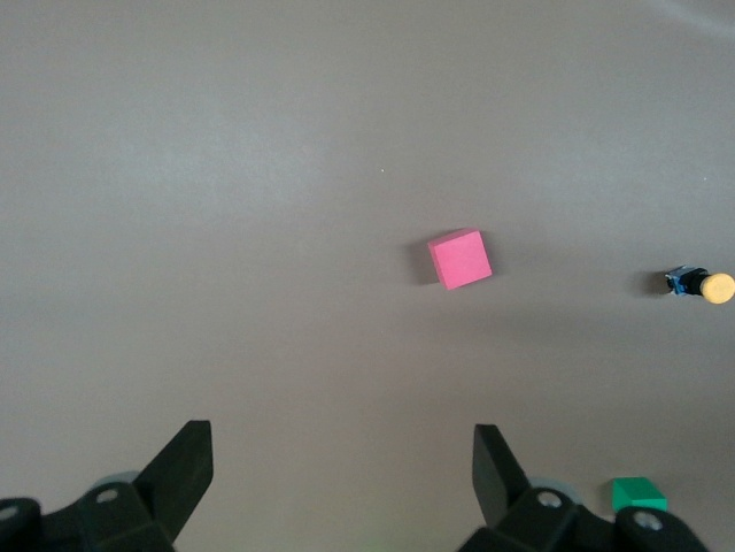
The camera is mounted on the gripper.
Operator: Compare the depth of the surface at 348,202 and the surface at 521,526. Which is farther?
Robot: The surface at 348,202, by depth.
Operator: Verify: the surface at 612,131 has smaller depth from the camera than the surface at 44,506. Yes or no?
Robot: Yes
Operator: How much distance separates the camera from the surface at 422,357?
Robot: About 63.5 cm from the camera.
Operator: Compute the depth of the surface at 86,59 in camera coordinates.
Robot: Estimated at 56.7 cm.
